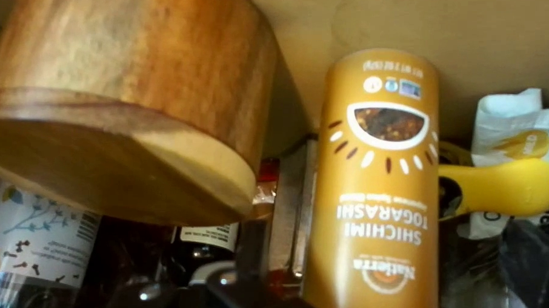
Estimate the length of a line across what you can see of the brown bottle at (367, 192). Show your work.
Real size ≈ 4.5 cm
Opposite edges: (315, 192), (438, 193)
Apparent size = √((438 − 315)² + (193 − 192)²) = 123 px
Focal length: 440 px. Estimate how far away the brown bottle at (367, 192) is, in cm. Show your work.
Depth = focal length × real size ÷ apparent size = 440 × 4.5 ÷ 123 = 16.1 cm
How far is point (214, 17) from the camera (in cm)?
13.9
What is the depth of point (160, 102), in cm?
12.3
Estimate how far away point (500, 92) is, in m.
0.189
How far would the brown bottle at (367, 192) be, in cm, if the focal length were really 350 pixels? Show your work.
Depth = focal length × real size ÷ apparent size = 350 × 4.5 ÷ 123 = 12.8 cm
